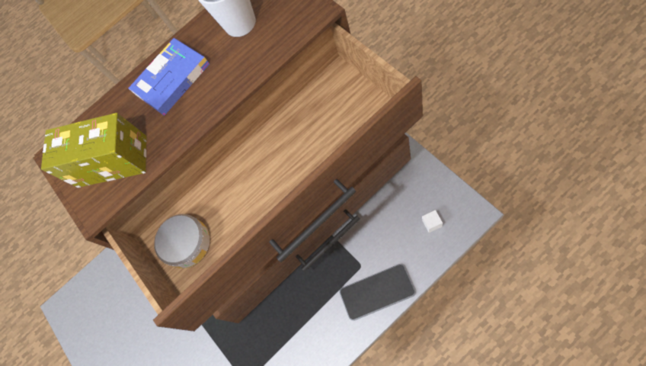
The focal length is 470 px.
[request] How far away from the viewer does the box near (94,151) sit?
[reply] approximately 64.4 centimetres
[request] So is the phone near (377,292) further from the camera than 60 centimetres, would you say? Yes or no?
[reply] yes
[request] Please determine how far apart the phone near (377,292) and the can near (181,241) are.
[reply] approximately 40.0 centimetres
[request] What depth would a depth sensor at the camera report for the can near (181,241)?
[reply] approximately 74.5 centimetres
